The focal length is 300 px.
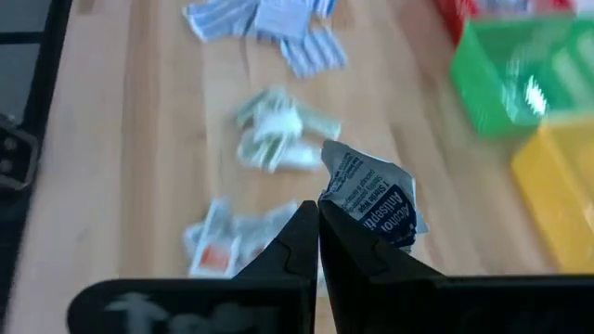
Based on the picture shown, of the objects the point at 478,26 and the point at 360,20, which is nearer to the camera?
the point at 478,26

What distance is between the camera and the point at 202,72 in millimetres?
306

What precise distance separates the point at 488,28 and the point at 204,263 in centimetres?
33.9

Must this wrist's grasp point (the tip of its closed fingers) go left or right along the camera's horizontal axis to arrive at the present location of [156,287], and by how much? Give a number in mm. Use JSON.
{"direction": "left", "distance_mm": 27}

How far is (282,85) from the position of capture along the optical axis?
307 millimetres

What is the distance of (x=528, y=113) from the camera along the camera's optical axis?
317 millimetres

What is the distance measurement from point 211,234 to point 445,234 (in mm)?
197

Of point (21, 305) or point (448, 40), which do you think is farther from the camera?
point (448, 40)

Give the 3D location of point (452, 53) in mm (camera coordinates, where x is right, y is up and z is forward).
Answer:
(181, 128, 346)

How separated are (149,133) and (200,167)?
5.9cm

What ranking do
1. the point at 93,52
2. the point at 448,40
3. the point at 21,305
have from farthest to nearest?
the point at 448,40 > the point at 93,52 > the point at 21,305

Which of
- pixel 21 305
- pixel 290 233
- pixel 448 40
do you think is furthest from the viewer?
pixel 448 40

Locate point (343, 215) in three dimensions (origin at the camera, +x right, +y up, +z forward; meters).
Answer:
(0.014, -0.015, 0.090)

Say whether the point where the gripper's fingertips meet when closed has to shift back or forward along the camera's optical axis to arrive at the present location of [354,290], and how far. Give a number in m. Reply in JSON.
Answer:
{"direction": "back", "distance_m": 0.043}

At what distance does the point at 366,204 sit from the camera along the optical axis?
4.24 inches

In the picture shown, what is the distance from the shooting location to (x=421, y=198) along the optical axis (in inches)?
10.66

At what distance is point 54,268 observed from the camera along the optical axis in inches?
8.79

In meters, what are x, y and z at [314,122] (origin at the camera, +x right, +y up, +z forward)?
(0.017, 0.039, 0.286)

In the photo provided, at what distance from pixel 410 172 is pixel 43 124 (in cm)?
33.6

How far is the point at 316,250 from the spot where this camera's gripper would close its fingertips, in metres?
0.040

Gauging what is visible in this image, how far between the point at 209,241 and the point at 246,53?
0.650 feet

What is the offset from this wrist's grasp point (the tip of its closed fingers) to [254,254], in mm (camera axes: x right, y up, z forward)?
(-42, -51, 122)

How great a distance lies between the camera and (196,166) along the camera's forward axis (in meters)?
0.265

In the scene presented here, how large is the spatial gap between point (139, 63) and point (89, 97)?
0.058 meters

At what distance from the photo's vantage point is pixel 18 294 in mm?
215

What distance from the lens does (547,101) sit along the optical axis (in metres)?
0.326

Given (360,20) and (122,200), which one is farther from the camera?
(360,20)
